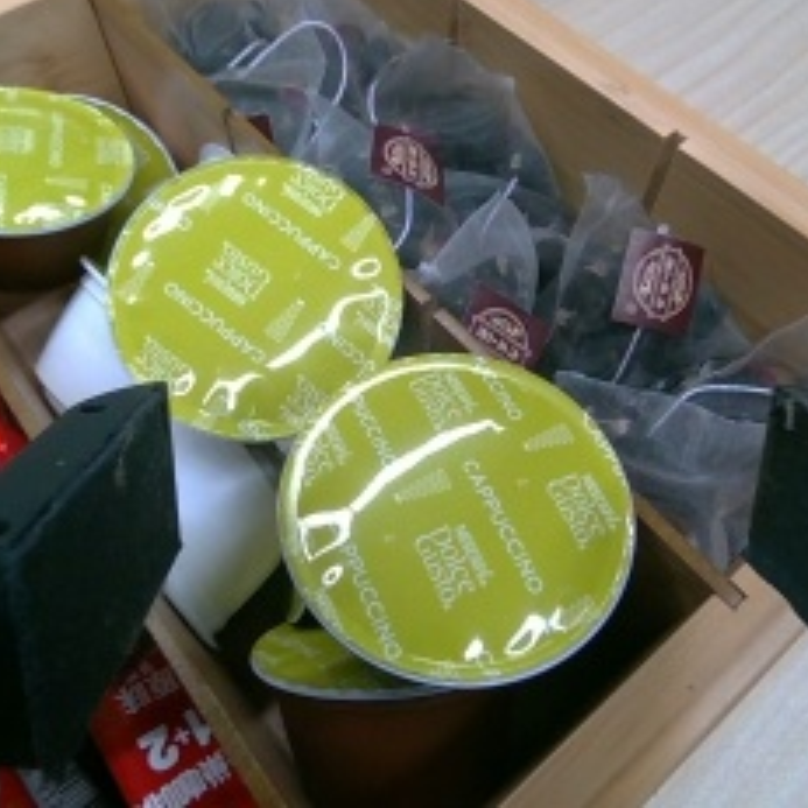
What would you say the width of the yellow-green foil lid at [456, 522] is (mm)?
about 51 mm
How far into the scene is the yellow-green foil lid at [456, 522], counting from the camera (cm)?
about 11.3 cm
